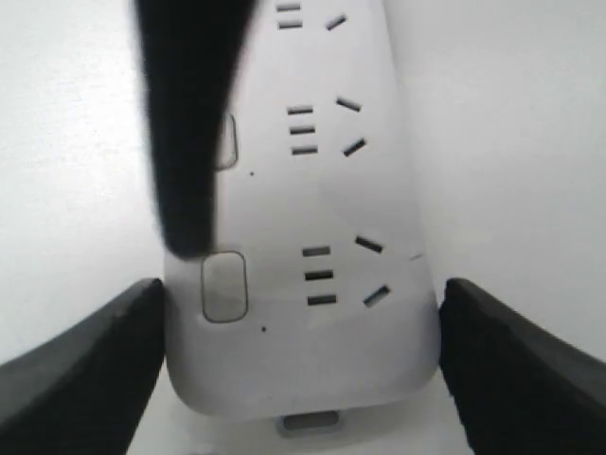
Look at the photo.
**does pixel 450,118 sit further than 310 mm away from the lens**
no

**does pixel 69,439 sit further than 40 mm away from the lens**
yes

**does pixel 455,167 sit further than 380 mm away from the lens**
no

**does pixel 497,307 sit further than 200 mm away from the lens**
no

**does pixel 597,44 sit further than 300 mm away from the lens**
no

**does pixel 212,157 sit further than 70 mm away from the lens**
yes

